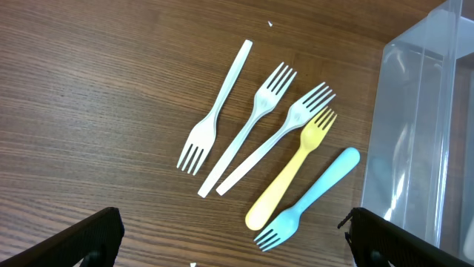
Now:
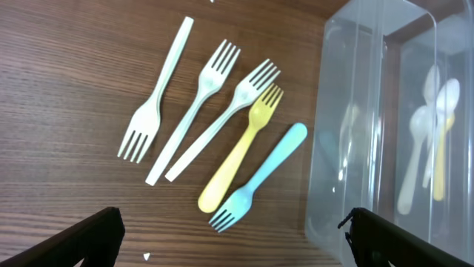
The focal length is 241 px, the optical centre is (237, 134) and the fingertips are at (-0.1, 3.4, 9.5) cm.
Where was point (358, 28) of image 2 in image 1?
[424, 54]
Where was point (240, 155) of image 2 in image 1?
[290, 176]
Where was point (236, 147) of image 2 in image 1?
[286, 167]
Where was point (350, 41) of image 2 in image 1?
[413, 67]
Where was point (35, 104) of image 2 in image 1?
[111, 114]
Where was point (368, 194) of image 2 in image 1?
[434, 233]
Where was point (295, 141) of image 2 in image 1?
[346, 166]
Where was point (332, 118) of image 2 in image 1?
[388, 145]
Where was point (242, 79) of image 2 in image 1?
[296, 101]
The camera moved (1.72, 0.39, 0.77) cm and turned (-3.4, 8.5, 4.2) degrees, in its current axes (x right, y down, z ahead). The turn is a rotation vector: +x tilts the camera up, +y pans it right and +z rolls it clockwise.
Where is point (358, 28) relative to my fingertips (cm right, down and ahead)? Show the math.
Same point in image 1: (424, 54)
Lens distortion: small, but the point shifts too little to triangulate reliably
Depth ≈ 25.8 cm
Right of the camera ≈ 13.2 cm
Down from the camera ≈ -11.4 cm
From the fingertips = (right, down, depth) − fingertips = (13.2, -11.4, 25.8) − (-0.1, 3.4, 9.5) = (13.3, -14.8, 16.3) cm
Between the fingers? no
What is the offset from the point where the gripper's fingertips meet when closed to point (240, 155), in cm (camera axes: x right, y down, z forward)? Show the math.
Same point in image 1: (290, 176)
Lens distortion: small
Corrected for the turn = (290, 176) rotated by (3.4, -8.5, -4.2) degrees = (255, 158)
Parallax in x = 255 − 240 = 15 px
Pixels from centre = 255 − 237 = 18 px
Depth = (focal length × move right − pixels from centre × move ahead) ÷ parallax = (241 × 1.72 − 18 × 0.77) ÷ 15 = (414.52 − 13.86) ÷ 15 = 400.66 ÷ 15 = 26.7 cm
Right of the camera = (x − centre x) × depth ÷ focal length = (240 − 237) × 26.7 ÷ 241 = 0.3 cm
Down from the camera = (y − centre y) × depth ÷ focal length = (155 − 134) × 26.7 ÷ 241 = 2.3 cm
From the fingertips = (right, down, depth) − fingertips = (0.3, 2.3, 26.7) − (-0.1, 3.4, 9.5) = (0.4, -1.1, 17.2) cm
Between the fingers? no
